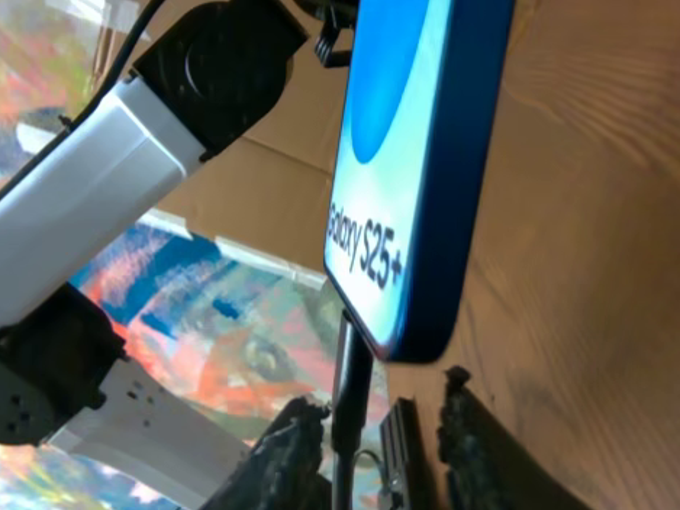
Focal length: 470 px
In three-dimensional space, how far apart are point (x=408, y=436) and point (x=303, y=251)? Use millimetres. About 458 millimetres.
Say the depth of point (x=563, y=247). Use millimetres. About 439 millimetres.
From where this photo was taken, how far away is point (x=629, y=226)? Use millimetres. About 367 millimetres.
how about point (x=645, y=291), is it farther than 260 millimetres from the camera Yes.
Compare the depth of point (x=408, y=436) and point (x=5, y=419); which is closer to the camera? Point (x=5, y=419).
